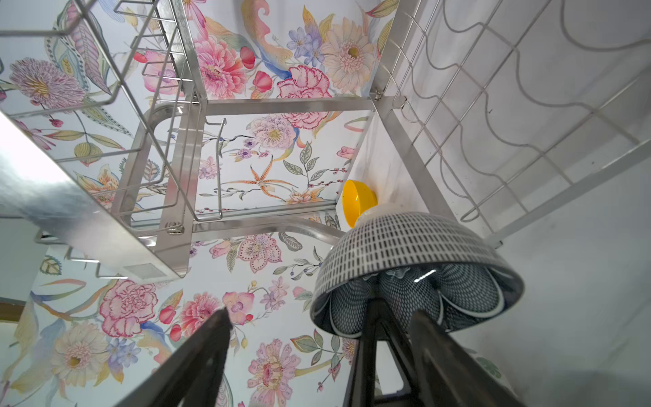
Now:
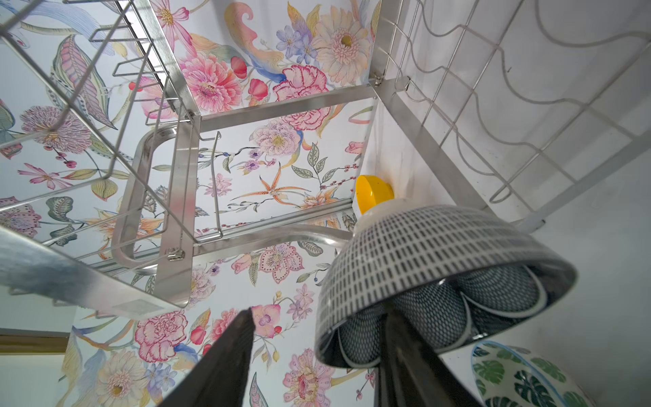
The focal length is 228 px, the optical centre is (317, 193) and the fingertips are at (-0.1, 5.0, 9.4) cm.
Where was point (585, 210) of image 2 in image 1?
[533, 238]
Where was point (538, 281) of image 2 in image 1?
[498, 287]
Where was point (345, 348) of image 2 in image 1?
[334, 317]
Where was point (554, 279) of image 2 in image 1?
[510, 291]
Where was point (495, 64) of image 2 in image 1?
[480, 104]
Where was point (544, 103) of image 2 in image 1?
[513, 145]
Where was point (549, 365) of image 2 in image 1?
[489, 364]
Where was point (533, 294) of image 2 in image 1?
[494, 298]
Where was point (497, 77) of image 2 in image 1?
[480, 115]
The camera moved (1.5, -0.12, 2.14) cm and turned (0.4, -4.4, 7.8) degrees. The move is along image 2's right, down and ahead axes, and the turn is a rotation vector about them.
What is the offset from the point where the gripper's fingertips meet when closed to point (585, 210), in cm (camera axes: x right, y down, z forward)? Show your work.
Same point in image 1: (533, 238)
Lens distortion: small, but non-square pixels can throw off triangulation
Estimated depth: about 19.0 cm
Right of the camera: about 22.5 cm
Down from the camera: about 1.4 cm
From the fingertips = (right, down, depth) - fingertips = (22.5, 1.4, 19.0) - (-0.1, 5.0, 9.4) = (22.6, -3.6, 9.6) cm
Between the fingers? no
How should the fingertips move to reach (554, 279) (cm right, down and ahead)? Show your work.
Same point in image 1: (510, 291)
Lens distortion: small, but non-square pixels can throw off triangulation
Estimated depth: about 9.8 cm
Right of the camera: about 10.2 cm
Down from the camera: about 3.5 cm
From the fingertips = (right, down, depth) - fingertips = (10.2, 3.5, 9.8) - (-0.1, 5.0, 9.4) = (10.3, -1.5, 0.4) cm
Between the fingers? no
